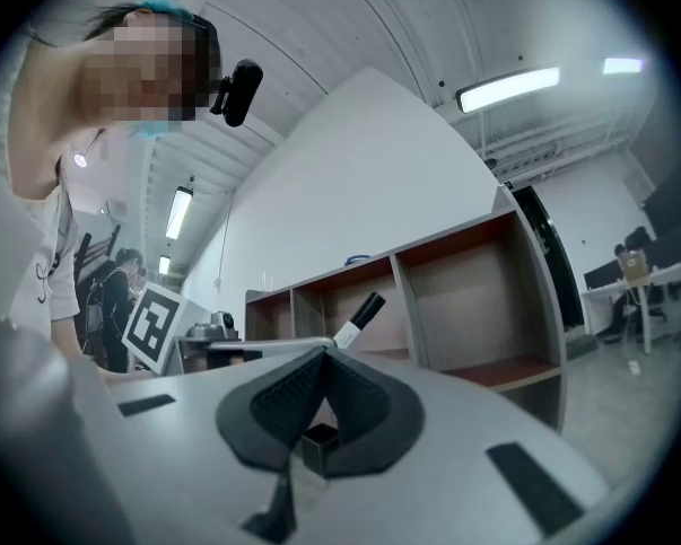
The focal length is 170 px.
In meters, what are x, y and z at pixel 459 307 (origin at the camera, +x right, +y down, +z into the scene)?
(0.277, 0.083, 0.353)

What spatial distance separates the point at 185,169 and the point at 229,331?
2361mm

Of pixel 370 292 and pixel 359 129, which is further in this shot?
pixel 359 129

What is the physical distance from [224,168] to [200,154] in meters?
0.317

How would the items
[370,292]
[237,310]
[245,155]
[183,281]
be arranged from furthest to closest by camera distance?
[183,281] → [245,155] → [237,310] → [370,292]

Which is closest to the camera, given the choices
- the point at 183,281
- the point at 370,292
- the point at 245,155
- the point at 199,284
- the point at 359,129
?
the point at 370,292

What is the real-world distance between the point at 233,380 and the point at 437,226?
0.513 m

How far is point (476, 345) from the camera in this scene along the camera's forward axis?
0.314 m

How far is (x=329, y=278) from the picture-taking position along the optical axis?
0.435 metres

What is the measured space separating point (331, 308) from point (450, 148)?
66.6 centimetres

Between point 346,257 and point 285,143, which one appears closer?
point 346,257

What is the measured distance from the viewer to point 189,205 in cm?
181.1

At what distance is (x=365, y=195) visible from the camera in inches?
23.24

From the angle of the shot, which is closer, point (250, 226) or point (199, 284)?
point (250, 226)

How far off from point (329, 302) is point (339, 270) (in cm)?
20.2

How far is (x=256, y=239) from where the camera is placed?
1043 mm

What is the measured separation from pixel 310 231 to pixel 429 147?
573mm

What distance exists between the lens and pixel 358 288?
0.519 metres

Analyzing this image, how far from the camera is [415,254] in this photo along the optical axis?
0.347m

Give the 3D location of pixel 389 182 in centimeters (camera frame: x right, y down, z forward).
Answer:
(17.2, -31.4, 54.2)

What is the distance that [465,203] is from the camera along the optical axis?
38.7cm

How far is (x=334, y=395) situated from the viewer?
0.097m

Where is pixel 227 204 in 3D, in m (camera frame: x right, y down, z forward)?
(-1.479, -0.888, 1.884)
